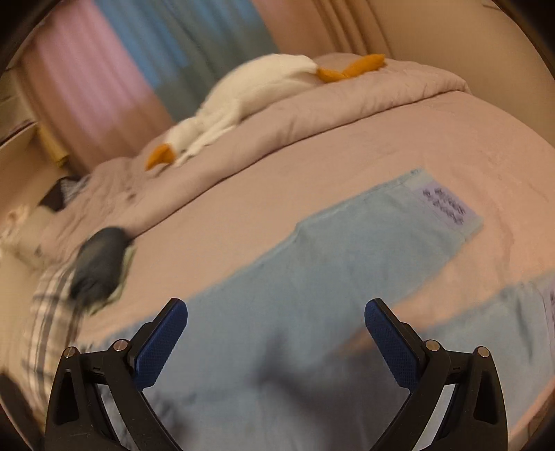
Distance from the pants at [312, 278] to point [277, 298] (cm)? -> Roughly 5.2 centimetres
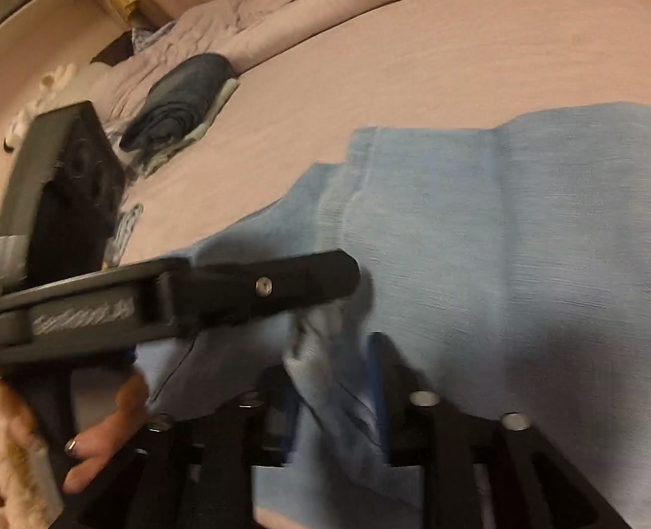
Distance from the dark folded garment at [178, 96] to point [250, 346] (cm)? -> Roughly 48.1 centimetres
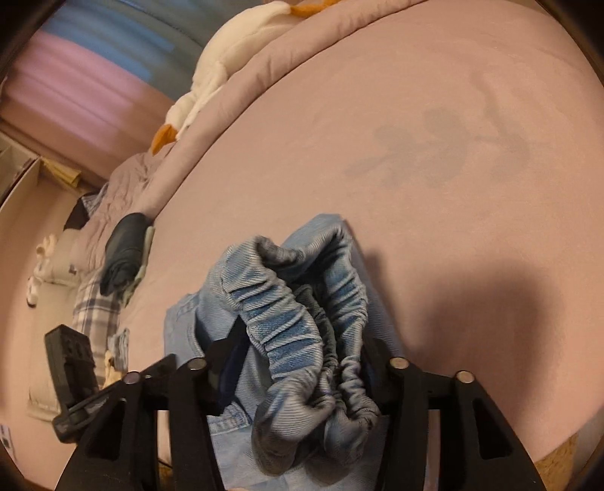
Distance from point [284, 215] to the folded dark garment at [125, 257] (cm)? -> Roughly 52.8 centimetres
